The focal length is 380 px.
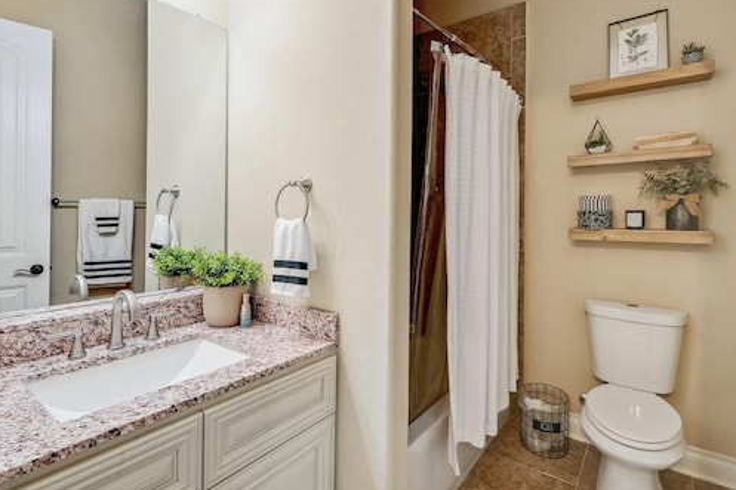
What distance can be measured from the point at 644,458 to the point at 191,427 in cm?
158

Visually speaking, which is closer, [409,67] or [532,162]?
[409,67]

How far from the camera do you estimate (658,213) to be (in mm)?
1847

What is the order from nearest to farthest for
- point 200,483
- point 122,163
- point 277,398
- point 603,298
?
point 200,483 < point 277,398 < point 122,163 < point 603,298

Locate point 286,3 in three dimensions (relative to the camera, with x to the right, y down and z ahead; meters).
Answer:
(-0.30, -0.90, 1.35)

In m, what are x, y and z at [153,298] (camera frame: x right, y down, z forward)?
(-0.77, 0.19, 1.38)

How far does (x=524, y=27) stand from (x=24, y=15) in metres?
2.36

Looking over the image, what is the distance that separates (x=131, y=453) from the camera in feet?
2.55

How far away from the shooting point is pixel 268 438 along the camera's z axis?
1.06 meters

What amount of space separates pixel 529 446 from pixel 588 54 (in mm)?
2159

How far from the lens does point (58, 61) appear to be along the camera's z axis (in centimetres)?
114

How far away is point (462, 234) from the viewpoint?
1.55m

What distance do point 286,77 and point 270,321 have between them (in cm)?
92

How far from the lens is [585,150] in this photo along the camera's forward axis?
2.03 meters

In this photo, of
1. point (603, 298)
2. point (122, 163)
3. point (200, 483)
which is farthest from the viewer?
point (603, 298)

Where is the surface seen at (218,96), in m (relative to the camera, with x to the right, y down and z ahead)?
(-0.63, -0.63, 1.55)

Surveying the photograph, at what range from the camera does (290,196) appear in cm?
138

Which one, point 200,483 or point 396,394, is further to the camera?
point 396,394

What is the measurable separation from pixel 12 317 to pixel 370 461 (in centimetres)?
113

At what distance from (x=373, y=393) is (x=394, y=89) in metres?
0.94

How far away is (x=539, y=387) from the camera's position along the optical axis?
2.27 metres

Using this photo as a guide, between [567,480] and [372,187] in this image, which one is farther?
[567,480]

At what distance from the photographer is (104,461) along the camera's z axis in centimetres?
74
